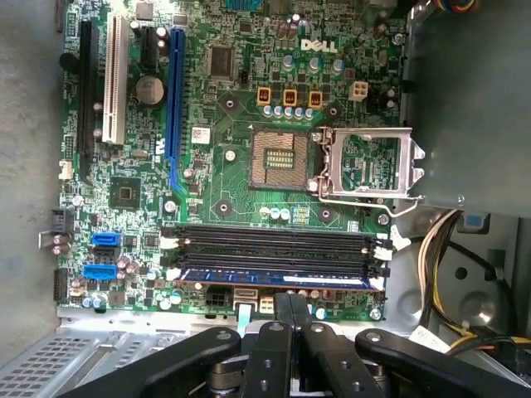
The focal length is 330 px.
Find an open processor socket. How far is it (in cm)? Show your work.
Position in the image: (277, 158)
Endpoints: (277, 188), (281, 132)
Span in the image = √((281 - 277)² + (188 - 132)²) = 56 px
Actual span ≈ 4.1 cm
Distance from the camera = focal length × actual span / span in the image = 330 × 4.1 / 56 = 24.2 cm
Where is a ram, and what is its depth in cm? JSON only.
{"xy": [274, 278], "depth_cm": 23.1}
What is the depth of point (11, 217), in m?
0.197
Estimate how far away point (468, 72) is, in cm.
17.8
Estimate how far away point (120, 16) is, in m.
0.218
